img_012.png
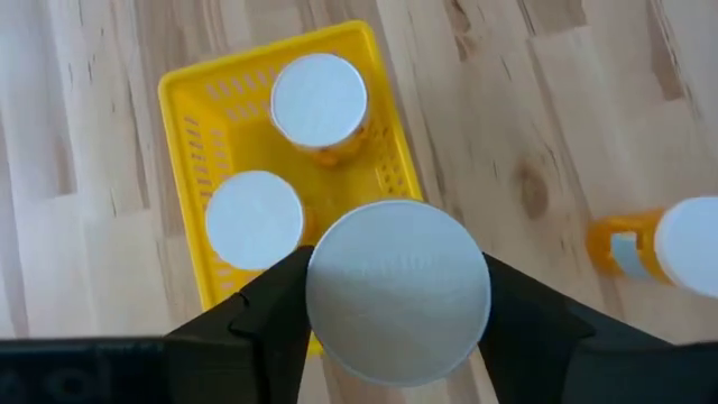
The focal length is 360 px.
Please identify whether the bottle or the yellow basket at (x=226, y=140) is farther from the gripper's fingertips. The yellow basket
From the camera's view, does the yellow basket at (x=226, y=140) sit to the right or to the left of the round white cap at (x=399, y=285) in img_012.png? Left
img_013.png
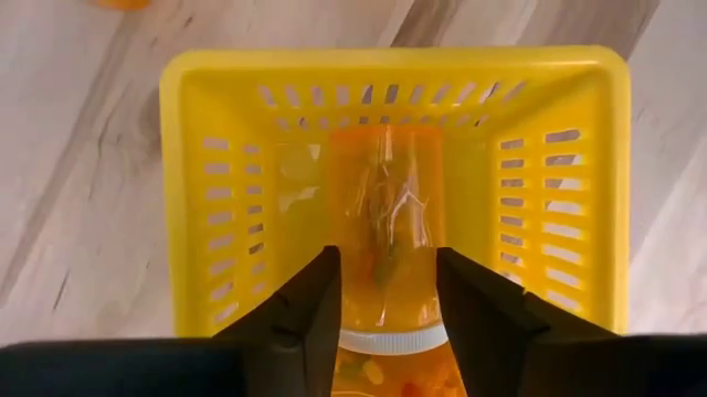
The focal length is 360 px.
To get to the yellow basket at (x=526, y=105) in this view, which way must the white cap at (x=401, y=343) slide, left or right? Right
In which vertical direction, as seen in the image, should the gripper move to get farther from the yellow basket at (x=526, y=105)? Down
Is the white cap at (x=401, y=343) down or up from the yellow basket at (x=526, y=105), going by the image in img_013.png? Down
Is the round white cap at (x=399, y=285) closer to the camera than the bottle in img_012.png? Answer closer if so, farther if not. Closer
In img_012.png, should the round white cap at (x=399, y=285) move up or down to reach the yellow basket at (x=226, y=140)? Up
